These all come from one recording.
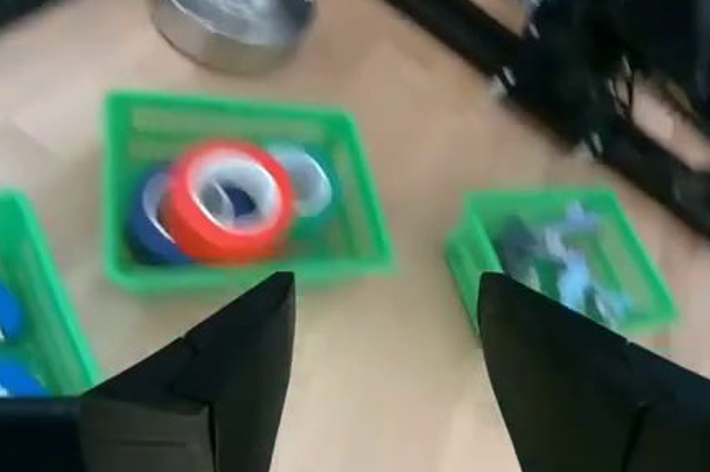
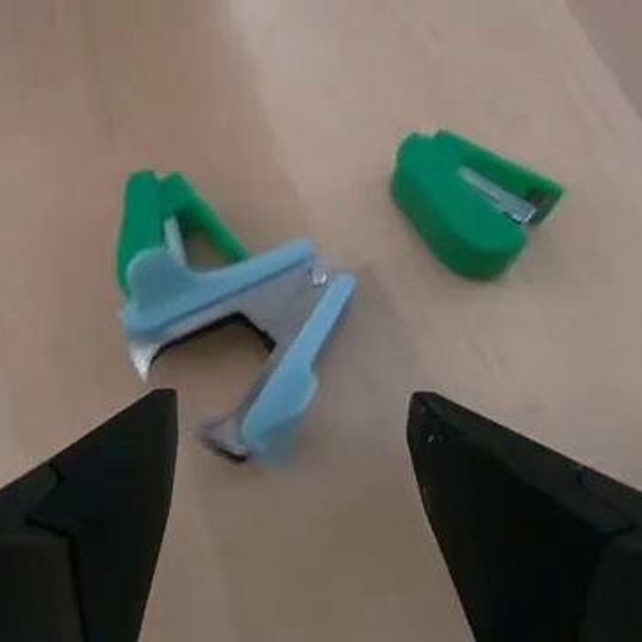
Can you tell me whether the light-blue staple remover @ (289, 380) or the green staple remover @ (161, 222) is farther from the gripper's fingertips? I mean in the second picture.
The green staple remover
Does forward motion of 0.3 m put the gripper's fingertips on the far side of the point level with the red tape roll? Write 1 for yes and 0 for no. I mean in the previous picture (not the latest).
1
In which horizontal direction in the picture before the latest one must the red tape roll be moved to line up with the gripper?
Right
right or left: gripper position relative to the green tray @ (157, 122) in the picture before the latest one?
Right
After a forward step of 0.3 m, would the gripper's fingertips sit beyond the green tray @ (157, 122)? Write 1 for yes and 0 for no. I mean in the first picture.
1
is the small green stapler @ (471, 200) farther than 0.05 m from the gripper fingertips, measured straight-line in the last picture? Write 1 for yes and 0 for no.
1
